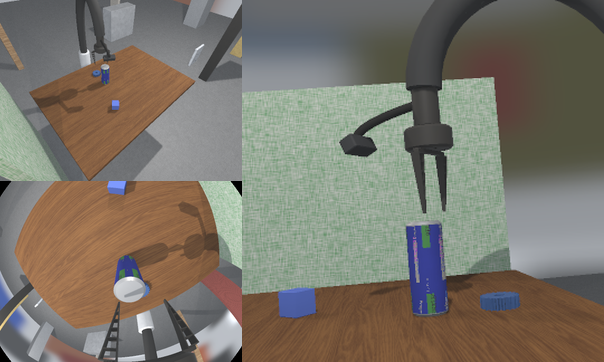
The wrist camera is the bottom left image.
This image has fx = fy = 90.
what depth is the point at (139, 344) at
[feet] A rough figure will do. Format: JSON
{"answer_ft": 6}

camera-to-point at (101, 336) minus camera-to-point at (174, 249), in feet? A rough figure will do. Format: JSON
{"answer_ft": 4}

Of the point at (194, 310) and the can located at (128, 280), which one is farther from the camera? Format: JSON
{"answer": "point at (194, 310)"}

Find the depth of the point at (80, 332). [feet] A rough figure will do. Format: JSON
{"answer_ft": 6}

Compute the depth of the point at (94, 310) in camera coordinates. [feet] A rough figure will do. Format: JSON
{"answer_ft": 1}

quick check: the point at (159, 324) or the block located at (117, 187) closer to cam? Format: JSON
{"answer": "block located at (117, 187)"}

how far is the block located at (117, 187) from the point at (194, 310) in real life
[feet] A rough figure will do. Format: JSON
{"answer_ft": 7}

